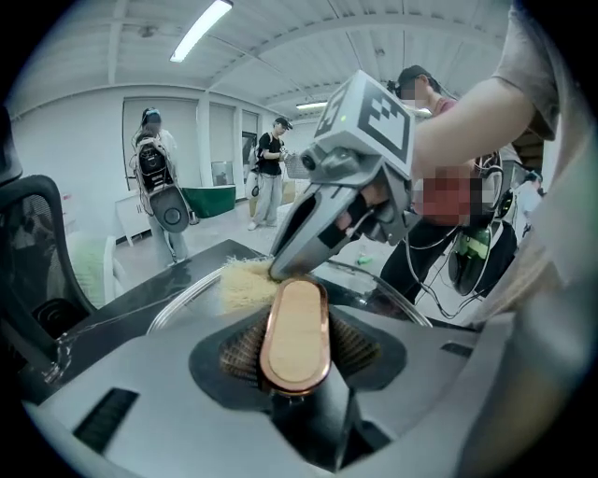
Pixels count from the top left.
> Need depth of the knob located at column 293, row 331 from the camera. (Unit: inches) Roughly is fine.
about 3 in
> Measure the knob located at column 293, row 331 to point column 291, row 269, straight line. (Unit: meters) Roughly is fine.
about 0.05 m
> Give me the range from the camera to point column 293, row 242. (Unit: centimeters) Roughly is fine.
about 11 cm
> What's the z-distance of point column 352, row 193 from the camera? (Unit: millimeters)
about 90 mm
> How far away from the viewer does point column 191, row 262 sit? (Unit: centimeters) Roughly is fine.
about 21 cm
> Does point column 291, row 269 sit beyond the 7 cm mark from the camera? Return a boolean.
true
